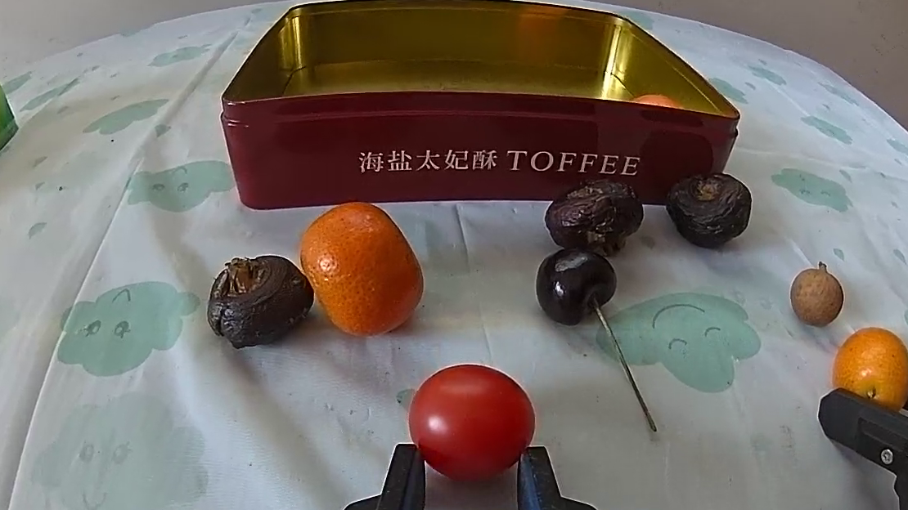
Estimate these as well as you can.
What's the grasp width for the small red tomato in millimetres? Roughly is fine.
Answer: 30 millimeters
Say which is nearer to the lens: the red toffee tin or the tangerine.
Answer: the tangerine
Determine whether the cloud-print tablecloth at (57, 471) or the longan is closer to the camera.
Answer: the cloud-print tablecloth
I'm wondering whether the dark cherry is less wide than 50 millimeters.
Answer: yep
